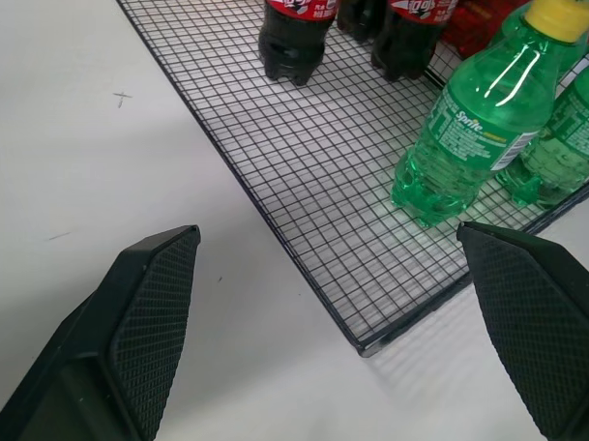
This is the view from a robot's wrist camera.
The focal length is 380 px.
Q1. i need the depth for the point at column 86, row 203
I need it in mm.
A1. 253

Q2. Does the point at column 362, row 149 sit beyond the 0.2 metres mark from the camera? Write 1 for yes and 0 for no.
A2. 1

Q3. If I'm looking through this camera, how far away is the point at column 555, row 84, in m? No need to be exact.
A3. 0.21

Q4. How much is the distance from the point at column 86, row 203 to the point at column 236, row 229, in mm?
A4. 102

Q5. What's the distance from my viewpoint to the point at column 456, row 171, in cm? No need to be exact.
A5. 25

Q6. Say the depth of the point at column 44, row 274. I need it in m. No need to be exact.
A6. 0.22

